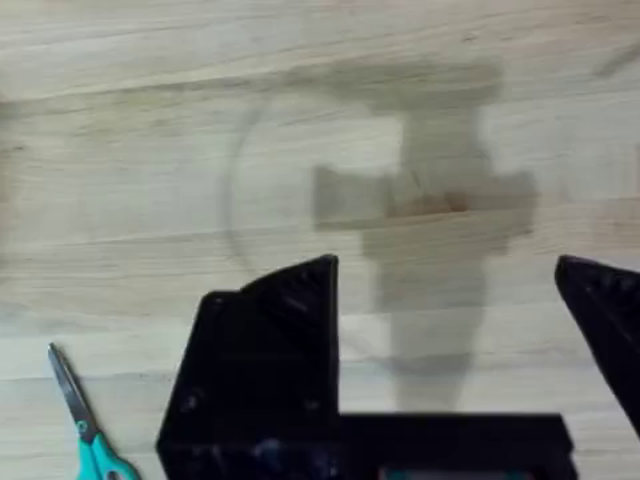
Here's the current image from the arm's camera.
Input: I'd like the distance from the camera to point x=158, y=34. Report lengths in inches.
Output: Its depth is about 17.3 inches.
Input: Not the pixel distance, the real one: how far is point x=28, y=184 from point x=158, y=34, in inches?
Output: 7.6 inches
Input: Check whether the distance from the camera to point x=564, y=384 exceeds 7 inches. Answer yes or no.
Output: Yes
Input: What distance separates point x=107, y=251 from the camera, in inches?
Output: It's roughly 19.0 inches from the lens.
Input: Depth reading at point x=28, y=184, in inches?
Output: Estimated at 18.8 inches.
